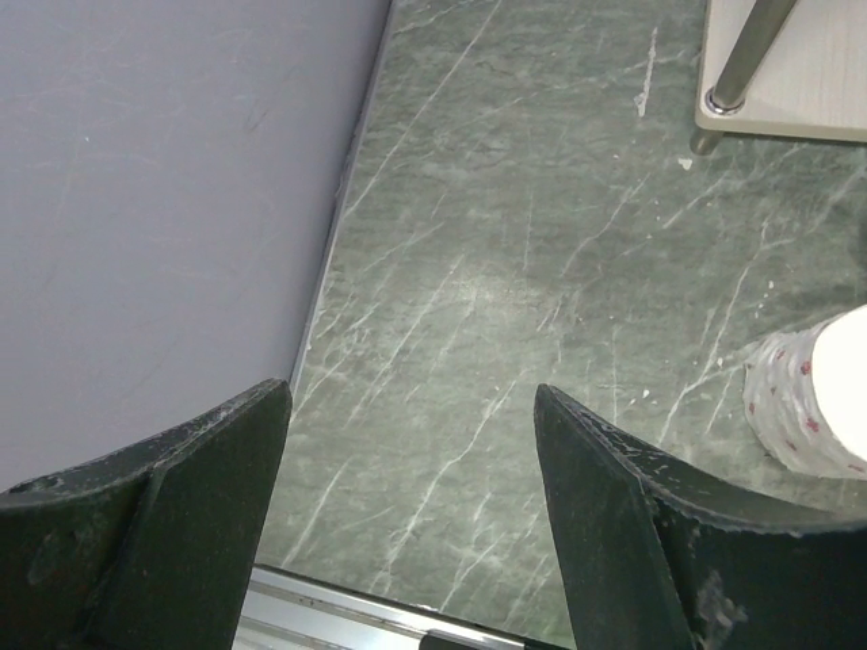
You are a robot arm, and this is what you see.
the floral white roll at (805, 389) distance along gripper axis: 11 cm
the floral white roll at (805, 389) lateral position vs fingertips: 24 cm right
